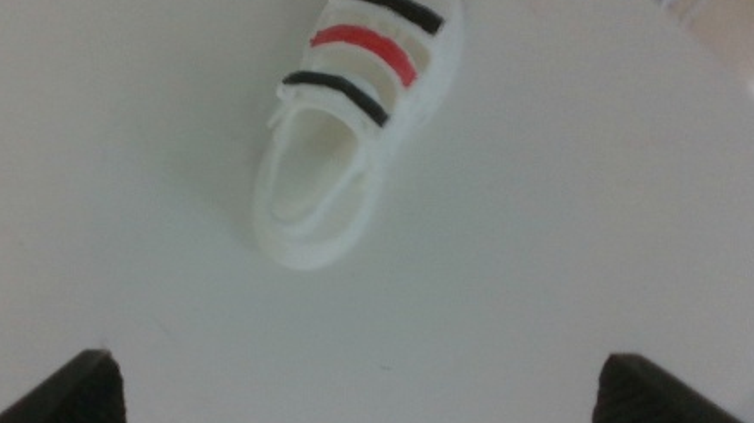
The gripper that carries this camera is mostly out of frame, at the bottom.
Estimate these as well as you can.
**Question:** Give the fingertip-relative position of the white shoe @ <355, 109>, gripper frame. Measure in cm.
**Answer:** Right: 0.8 cm, then up: 1.2 cm, then forward: 15.6 cm

